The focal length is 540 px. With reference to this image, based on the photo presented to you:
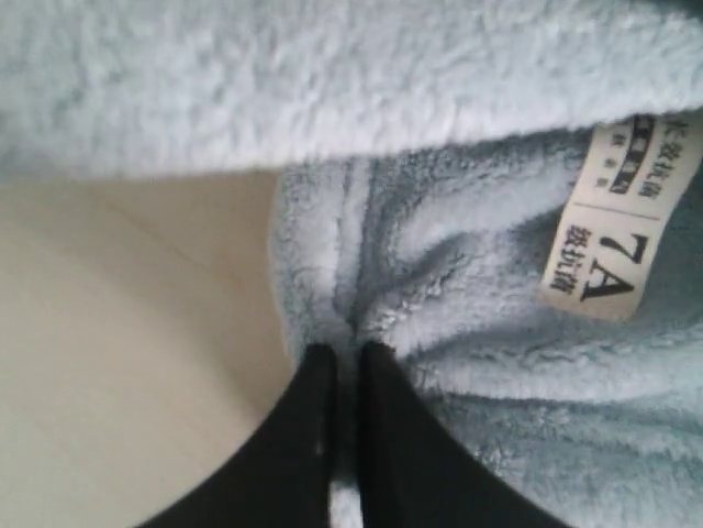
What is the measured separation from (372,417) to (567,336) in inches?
2.08

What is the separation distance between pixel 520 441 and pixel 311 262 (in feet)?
0.191

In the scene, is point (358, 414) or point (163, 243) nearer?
point (358, 414)

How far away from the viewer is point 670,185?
11.2 cm

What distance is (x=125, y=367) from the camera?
0.406ft

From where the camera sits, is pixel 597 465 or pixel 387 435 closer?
pixel 387 435

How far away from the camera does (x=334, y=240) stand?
0.392 feet

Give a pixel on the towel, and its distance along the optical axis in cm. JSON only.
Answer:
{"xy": [460, 330], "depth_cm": 11.8}

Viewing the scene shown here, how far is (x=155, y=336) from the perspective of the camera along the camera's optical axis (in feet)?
0.403

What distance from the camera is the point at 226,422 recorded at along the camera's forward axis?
0.399 feet

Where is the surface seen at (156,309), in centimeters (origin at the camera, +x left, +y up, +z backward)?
(4.4, -1.5, -12.3)

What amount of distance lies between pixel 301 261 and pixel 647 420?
3.18 inches

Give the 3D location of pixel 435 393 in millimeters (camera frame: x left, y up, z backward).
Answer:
(-18, -33, -117)

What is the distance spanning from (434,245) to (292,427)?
5.4 cm

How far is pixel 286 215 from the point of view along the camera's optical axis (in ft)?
0.393

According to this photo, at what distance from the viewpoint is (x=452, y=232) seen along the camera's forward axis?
4.74 inches

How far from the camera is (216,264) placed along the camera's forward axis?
0.402ft
